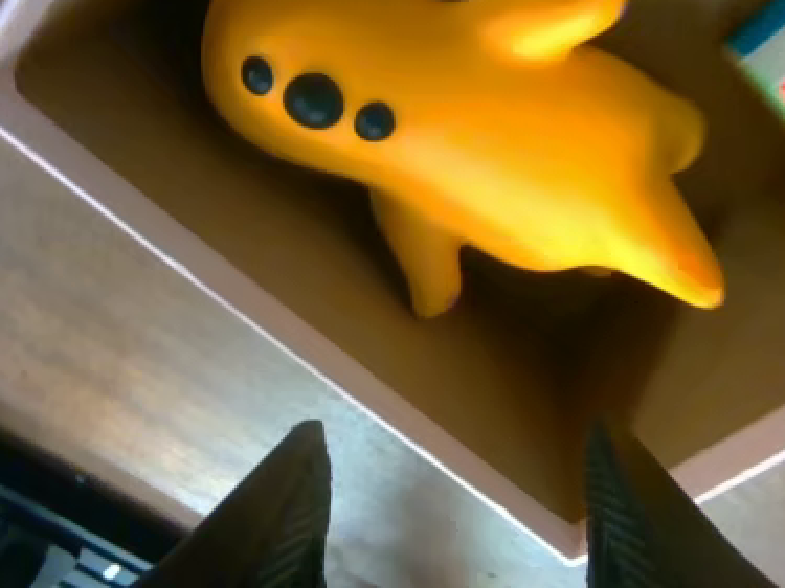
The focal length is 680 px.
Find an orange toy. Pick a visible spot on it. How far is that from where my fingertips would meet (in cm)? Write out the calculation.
Where the fingertips would meet: pixel (436, 458), depth ≈ 9.5 cm
Orange toy: pixel (516, 145), depth ≈ 17.3 cm
Forward = object depth - fingertip depth = 17.3 - 9.5 = 7.8 cm
Right of the fingertips ≈ 2.0 cm
Down from the fingertips ≈ -5.1 cm
Total distance = √(forward² + right² + down²) = √(7.8² + 2.0² + (-5.1)²) = 9.5 cm
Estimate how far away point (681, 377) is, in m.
0.196
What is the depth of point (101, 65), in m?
0.171
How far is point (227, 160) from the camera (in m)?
0.189
